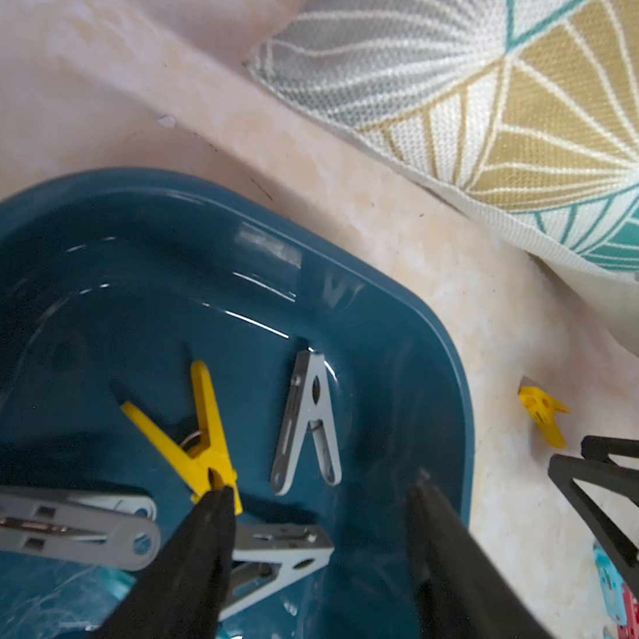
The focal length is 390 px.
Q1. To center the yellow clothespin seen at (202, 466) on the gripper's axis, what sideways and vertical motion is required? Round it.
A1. 4 cm left, 3 cm down

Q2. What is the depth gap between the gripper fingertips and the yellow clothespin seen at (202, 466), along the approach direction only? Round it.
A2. approximately 4 cm

